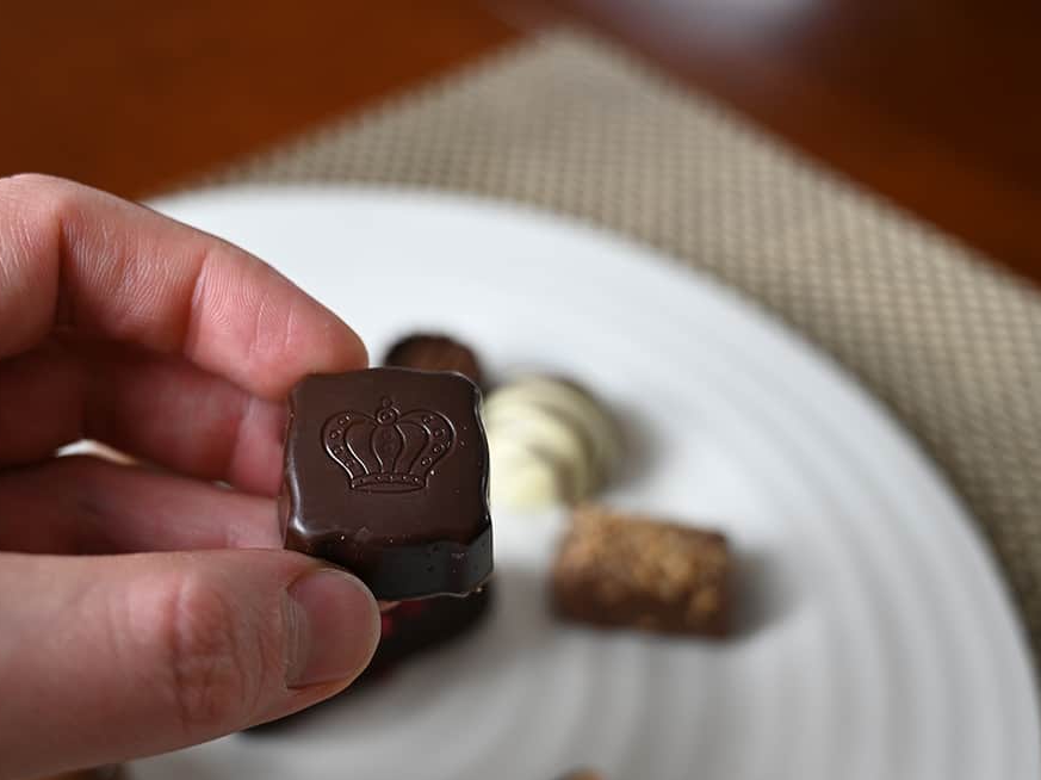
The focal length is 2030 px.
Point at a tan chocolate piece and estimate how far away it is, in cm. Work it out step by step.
Location: (642, 574)
Edge pixels: (556, 559), (729, 589)
Span in pixels = √((729 - 556)² + (589 - 559)²) = 176 px
Actual span ≈ 2.9 cm
Depth = focal length × actual span / span in pixels = 2030 × 2.9 / 176 = 33.4 cm
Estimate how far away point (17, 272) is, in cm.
27.6
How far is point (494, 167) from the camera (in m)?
0.427
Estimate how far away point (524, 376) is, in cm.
37.1
